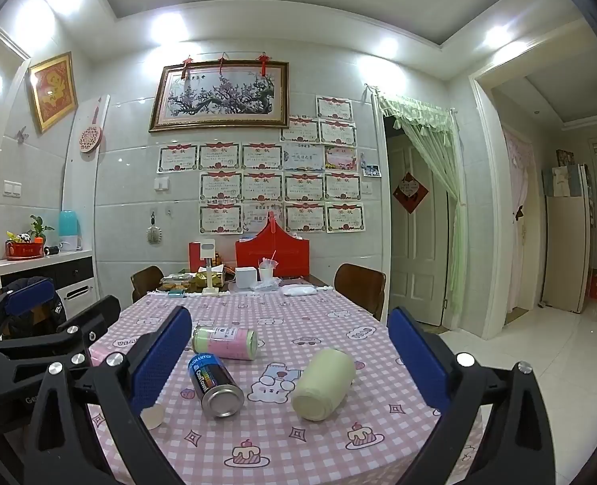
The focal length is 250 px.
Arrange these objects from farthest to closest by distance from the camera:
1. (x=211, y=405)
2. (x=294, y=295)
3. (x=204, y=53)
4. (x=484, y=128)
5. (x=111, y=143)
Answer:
1. (x=484, y=128)
2. (x=204, y=53)
3. (x=111, y=143)
4. (x=294, y=295)
5. (x=211, y=405)

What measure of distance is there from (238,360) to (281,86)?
1.73m

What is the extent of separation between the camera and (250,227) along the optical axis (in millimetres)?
1551

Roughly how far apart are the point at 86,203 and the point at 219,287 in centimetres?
124.6

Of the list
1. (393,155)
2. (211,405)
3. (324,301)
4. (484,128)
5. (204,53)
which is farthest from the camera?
(393,155)

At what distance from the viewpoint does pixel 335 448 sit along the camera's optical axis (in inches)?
9.20

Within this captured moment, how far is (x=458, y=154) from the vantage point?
1.88 meters

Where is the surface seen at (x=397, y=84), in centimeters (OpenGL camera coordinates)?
(91.1, 141.2, -175.4)

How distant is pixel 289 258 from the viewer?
4.562ft

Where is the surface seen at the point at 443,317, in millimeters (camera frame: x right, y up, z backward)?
(1484, -764, -2124)

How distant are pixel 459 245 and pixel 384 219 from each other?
89.9 cm

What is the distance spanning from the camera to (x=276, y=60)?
1527 millimetres

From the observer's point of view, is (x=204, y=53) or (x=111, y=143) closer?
(x=111, y=143)

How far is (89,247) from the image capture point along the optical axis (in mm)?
1282

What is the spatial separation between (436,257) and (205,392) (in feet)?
7.94

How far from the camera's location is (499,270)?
1601 mm

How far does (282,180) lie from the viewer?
1579 millimetres

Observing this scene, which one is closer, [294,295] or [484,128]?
[294,295]

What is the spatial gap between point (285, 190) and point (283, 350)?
1209 millimetres

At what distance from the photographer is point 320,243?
1.65 metres

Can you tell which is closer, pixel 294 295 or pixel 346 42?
pixel 294 295

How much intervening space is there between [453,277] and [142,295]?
7.922 ft

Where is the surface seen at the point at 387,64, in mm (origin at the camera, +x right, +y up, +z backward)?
(837, 1622, -1730)
